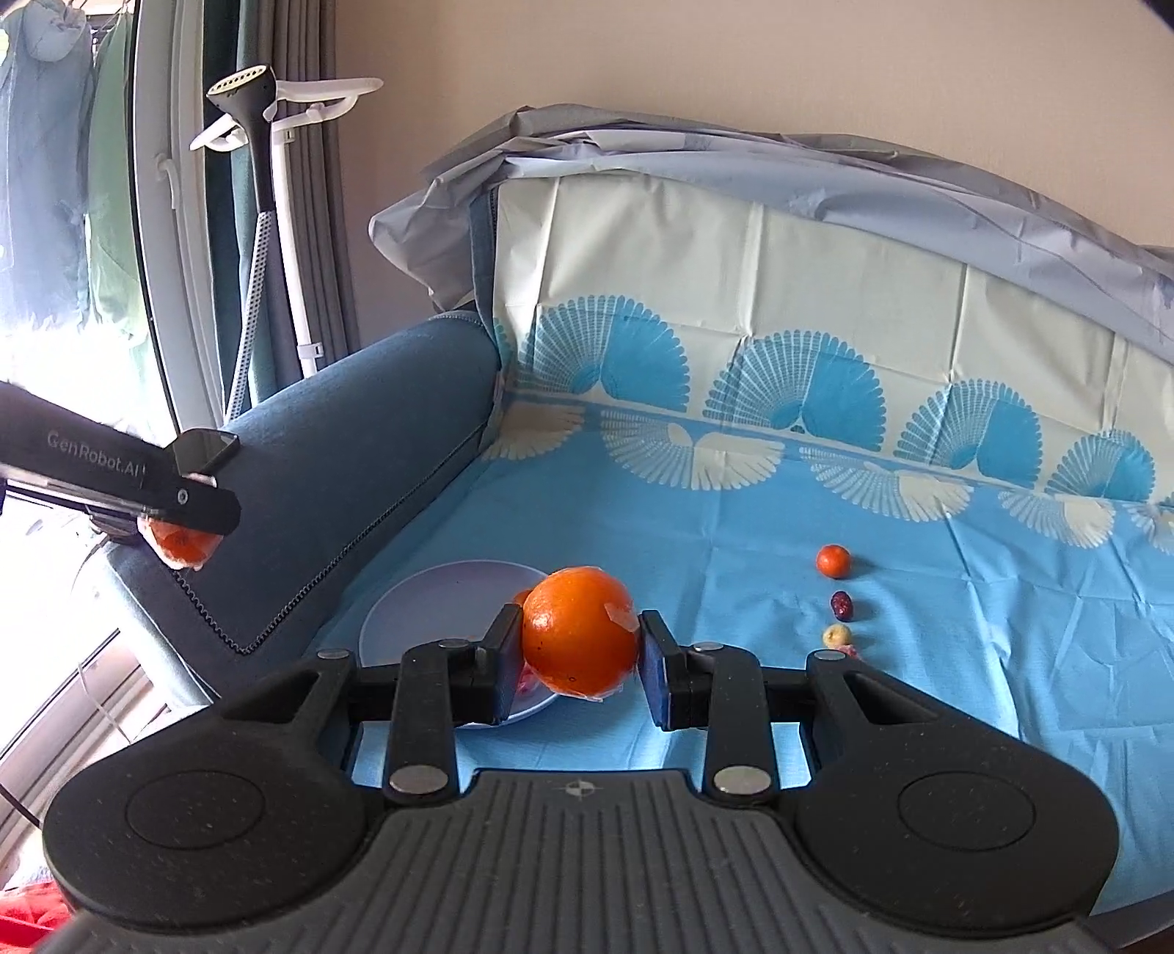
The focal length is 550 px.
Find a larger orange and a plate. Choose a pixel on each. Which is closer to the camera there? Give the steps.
Larger orange: at (580, 632), depth ~ 12.4 cm
Plate: at (434, 595), depth ~ 49.2 cm
Depths: 12.4 < 49.2
Answer: larger orange
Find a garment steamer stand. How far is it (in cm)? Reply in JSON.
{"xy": [257, 96], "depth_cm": 55.6}
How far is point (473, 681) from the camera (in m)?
0.095
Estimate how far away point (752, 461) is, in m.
0.726
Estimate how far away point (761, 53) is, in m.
0.646
